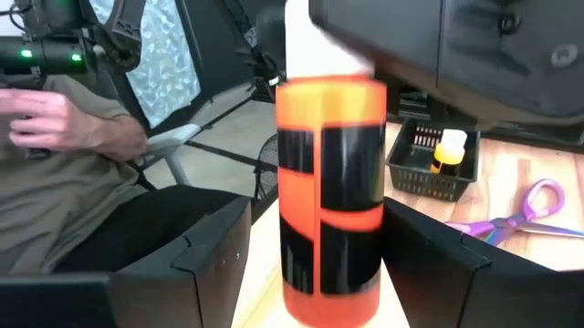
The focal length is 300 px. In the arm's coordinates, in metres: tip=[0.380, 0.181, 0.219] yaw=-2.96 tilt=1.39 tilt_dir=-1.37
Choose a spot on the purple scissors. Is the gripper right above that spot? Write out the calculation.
Purple scissors: pixel (518, 218)
Going straight down, the gripper lands at: (319, 212)
Offset right in the image ≈ 0.244 m
Offset up in the image ≈ 0.194 m, after correcting for the viewing angle (in raw pixels, the point is below the landing spot)
Image right, in the arm's axes = (cos(yaw), sin(yaw)) = (cos(-2.96), sin(-2.96)) = (-0.984, -0.181)
Image up, in the arm's axes = (-sin(yaw), cos(yaw)) = (0.181, -0.984)
Move = offset right × image right + offset up × image up = 0.244 × (-0.984, -0.181) + 0.194 × (0.181, -0.984) = (-0.205, -0.235) m
Target = tip + move = (0.380, 0.181) + (-0.205, -0.235) = (0.175, -0.054) m
Distance to move = √((-0.205)² + (-0.235)²) = 0.312 m
Lined up (within 0.02 m)? 0.312 ≥ 0.02, so no
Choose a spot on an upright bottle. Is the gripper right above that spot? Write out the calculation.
Upright bottle: pixel (330, 195)
Going straight down, the gripper lands at: (319, 212)
Offset right in the image ≈ 0.003 m
Offset up in the image ≈ -0.021 m, after correcting for the viewing angle (in raw pixels, the point is above the landing spot)
Image right, in the arm's axes = (cos(yaw), sin(yaw)) = (cos(-2.96), sin(-2.96)) = (-0.984, -0.181)
Image up, in the arm's axes = (-sin(yaw), cos(yaw)) = (0.181, -0.984)
Move = offset right × image right + offset up × image up = 0.003 × (-0.984, -0.181) + (-0.021) × (0.181, -0.984) = (-0.007, 0.020) m
Target = tip + move = (0.380, 0.181) + (-0.007, 0.020) = (0.373, 0.201) m
Distance to move = √((-0.007)² + 0.020²) = 0.021 m
Lined up (within 0.02 m)? 0.021 ≥ 0.02, so no
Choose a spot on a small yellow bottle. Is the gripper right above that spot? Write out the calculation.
Small yellow bottle: pixel (447, 150)
Going straight down, the gripper lands at: (319, 212)
Offset right in the image ≈ 0.170 m
Offset up in the image ≈ 0.245 m
Image right, in the arm's axes = (cos(yaw), sin(yaw)) = (cos(-2.96), sin(-2.96)) = (-0.984, -0.181)
Image up, in the arm's axes = (-sin(yaw), cos(yaw)) = (0.181, -0.984)
Move = offset right × image right + offset up × image up = 0.170 × (-0.984, -0.181) + 0.245 × (0.181, -0.984) = (-0.123, -0.272) m
Target = tip + move = (0.380, 0.181) + (-0.123, -0.272) = (0.257, -0.091) m
Distance to move = √((-0.123)² + (-0.272)²) = 0.299 m
Lined up (within 0.02 m)? 0.299 ≥ 0.02, so no
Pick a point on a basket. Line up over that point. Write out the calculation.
Basket: pixel (422, 181)
Going straight down, the gripper lands at: (319, 212)
Offset right in the image ≈ 0.144 m
Offset up in the image ≈ 0.248 m
Image right, in the arm's axes = (cos(yaw), sin(yaw)) = (cos(-2.96), sin(-2.96)) = (-0.984, -0.181)
Image up, in the arm's axes = (-sin(yaw), cos(yaw)) = (0.181, -0.984)
Move = offset right × image right + offset up × image up = 0.144 × (-0.984, -0.181) + 0.248 × (0.181, -0.984) = (-0.097, -0.270) m
Target = tip + move = (0.380, 0.181) + (-0.097, -0.270) = (0.283, -0.089) m
Distance to move = √((-0.097)² + (-0.270)²) = 0.287 m
Lined up before the move (within 0.02 m)? 0.287 ≥ 0.02, so no
